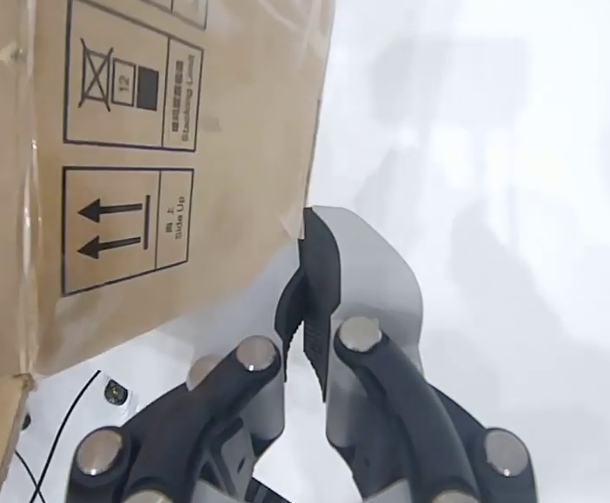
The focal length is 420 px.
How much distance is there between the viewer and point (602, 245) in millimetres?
184

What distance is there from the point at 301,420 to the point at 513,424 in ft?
0.409

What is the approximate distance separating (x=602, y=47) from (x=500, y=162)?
66 millimetres

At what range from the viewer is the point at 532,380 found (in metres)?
0.210

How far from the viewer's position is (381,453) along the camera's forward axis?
0.259 feet

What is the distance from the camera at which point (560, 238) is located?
192 mm

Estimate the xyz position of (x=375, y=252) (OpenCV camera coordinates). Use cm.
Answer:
(1.6, 0.1, 9.7)

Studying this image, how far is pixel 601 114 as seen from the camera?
0.568 ft

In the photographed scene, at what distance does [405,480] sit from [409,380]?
0.055ft

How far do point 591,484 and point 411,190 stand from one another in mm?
171

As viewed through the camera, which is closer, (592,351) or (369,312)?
(369,312)

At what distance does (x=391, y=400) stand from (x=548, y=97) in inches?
6.79

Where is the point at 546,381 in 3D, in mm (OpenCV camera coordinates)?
(119, 66, 208)

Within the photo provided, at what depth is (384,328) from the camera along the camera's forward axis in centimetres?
9.1

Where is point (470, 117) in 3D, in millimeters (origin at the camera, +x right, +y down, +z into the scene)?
(81, -64, 197)

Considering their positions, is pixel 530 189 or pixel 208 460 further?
pixel 530 189

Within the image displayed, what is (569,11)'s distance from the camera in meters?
0.169

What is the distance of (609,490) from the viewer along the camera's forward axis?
0.204 metres

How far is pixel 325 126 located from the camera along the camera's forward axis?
230 mm

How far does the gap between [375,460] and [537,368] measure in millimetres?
164
